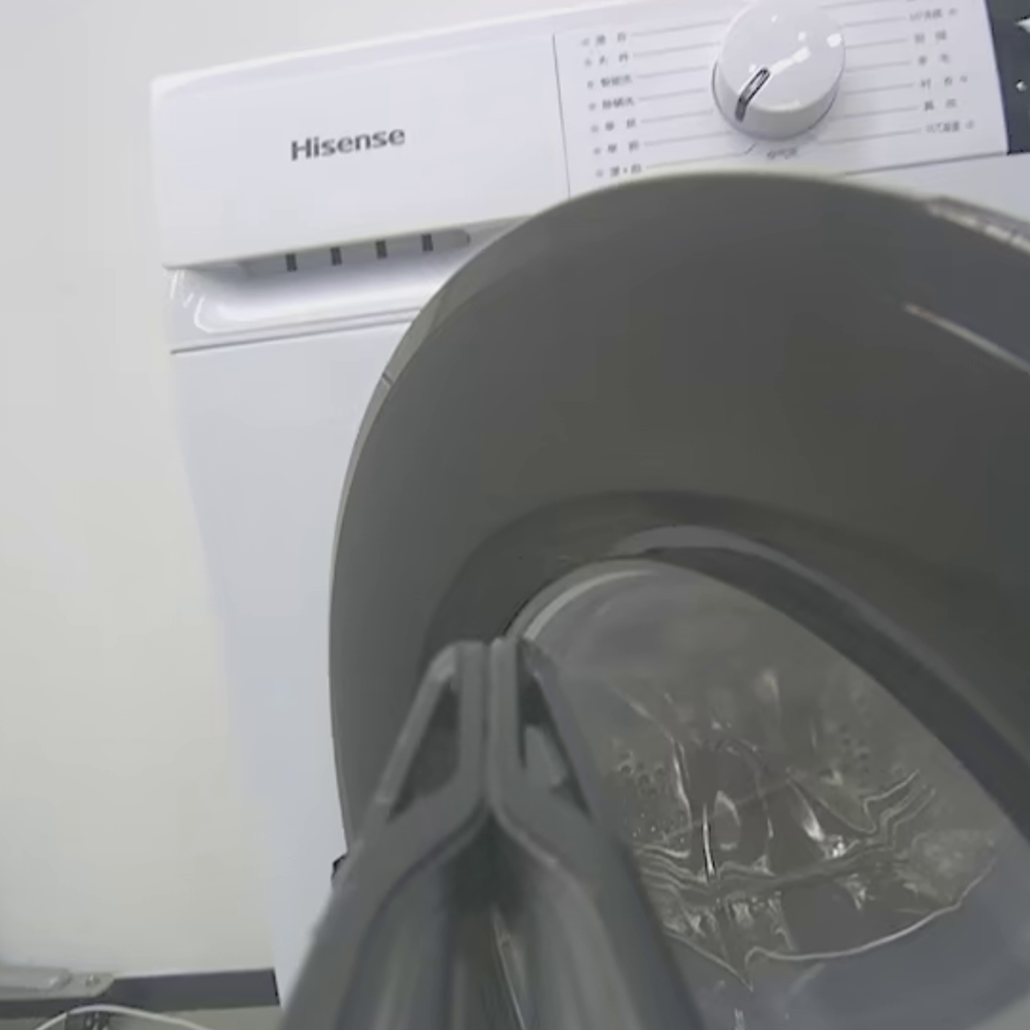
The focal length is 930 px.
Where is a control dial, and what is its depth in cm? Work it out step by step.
Location: (782, 48)
Opposite edges: (713, 70), (842, 70)
Size in pixels = 842 − 713 = 129 px
True size ≈ 5.9 cm
Distance from the camera = focal length × true size / size in pixels = 930 × 5.9 / 129 = 42.5 cm
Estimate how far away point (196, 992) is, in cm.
119.7
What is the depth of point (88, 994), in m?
1.18
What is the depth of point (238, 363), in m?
0.45
